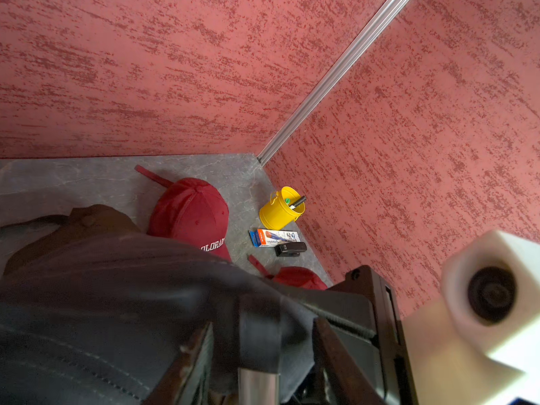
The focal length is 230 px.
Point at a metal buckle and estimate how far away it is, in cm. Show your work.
Position in the image: (259, 386)
Opposite edges: (238, 386), (279, 386)
Size in pixels = 279 − 238 = 41 px
Actual size ≈ 1.6 cm
Depth = focal length × actual size / size in pixels = 230 × 1.6 / 41 = 9.0 cm
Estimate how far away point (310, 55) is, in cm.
61.7
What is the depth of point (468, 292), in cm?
8.4
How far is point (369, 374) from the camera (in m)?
0.099
